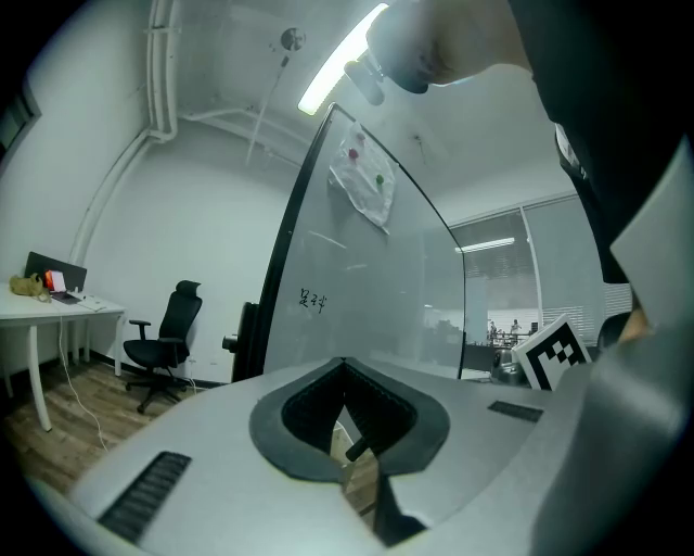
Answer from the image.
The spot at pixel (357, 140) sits 0.37 metres from the camera.
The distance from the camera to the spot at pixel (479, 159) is 1.57 metres.
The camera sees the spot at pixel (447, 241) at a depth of 0.77 metres.
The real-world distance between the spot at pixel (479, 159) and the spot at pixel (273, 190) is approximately 2.97 metres.
